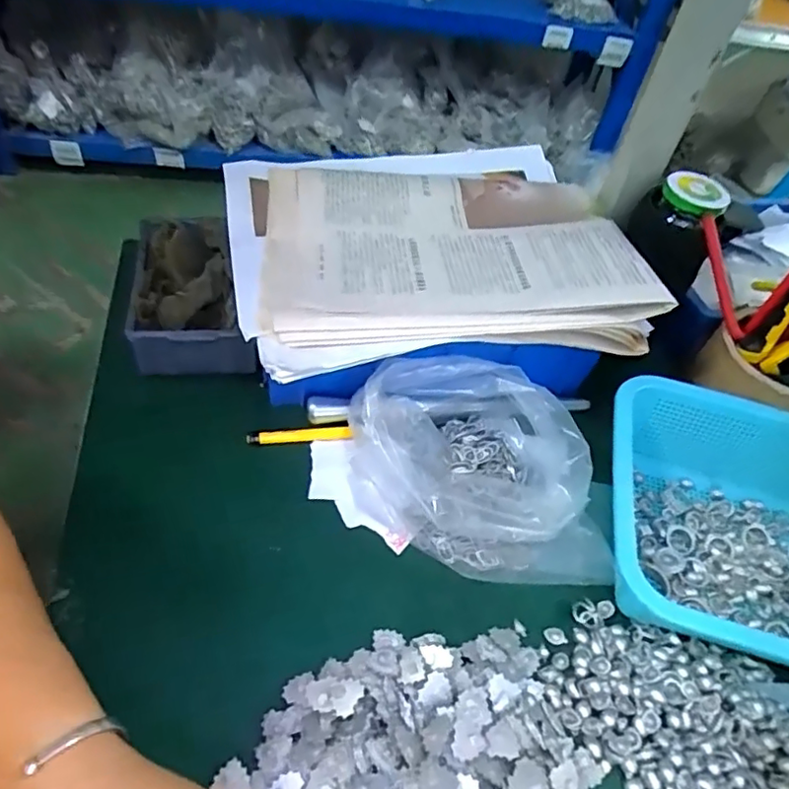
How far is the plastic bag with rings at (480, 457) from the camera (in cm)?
41.3
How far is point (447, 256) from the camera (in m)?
0.448
